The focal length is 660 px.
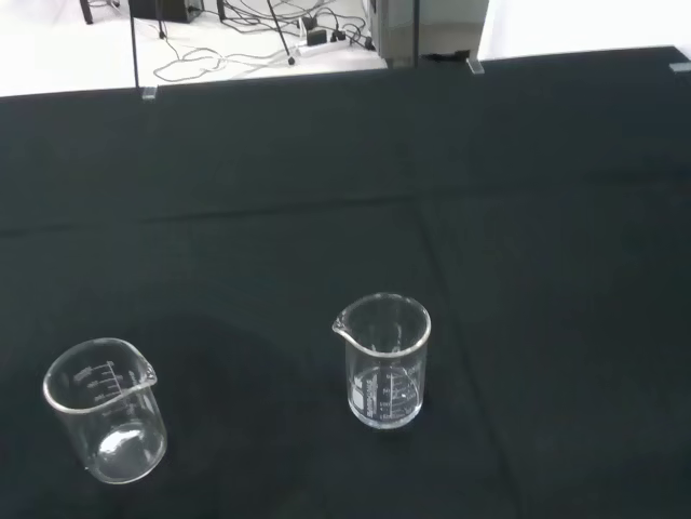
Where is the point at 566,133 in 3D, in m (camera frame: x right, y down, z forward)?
(0.288, -0.168, 0.879)

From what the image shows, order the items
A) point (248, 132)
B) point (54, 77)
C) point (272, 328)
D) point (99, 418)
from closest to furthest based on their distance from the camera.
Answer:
point (99, 418) < point (272, 328) < point (248, 132) < point (54, 77)

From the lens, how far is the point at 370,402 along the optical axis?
0.519 m

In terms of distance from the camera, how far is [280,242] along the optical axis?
28.44 inches

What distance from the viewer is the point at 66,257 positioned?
2.331 feet

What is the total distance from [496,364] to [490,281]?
0.108 m

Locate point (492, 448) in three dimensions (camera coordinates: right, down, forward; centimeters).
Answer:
(11.5, 15.0, 52.8)

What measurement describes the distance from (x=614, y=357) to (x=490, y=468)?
0.554ft

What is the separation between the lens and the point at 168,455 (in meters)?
0.529

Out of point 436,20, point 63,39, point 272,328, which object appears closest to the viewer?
point 272,328

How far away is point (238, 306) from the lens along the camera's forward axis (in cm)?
65.1

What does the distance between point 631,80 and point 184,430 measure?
81.6cm

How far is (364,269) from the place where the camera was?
687 millimetres

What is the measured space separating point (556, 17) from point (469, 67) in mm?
863

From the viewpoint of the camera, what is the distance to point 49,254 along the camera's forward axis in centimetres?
71.4

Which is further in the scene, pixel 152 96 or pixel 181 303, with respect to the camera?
pixel 152 96

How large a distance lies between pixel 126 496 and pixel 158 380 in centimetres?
11.0

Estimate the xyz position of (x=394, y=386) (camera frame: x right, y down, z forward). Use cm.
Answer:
(3.5, 9.7, 50.5)

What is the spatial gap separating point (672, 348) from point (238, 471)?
1.303ft

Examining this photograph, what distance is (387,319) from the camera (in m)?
0.526

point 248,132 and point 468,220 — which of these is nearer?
point 468,220

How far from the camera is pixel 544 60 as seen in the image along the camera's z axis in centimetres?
104.1

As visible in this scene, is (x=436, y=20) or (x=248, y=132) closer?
(x=248, y=132)
